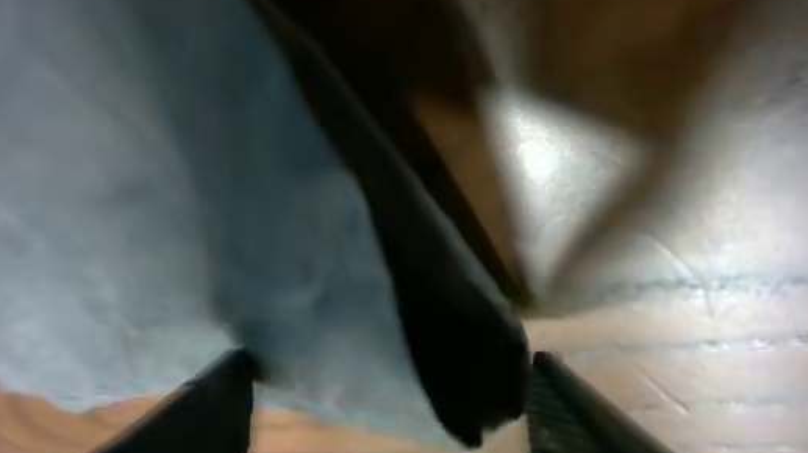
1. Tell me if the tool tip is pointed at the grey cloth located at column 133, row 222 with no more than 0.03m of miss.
no
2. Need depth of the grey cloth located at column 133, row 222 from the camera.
Somewhere near 0.112m.
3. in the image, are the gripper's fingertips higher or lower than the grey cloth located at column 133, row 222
The gripper's fingertips are lower in the image.
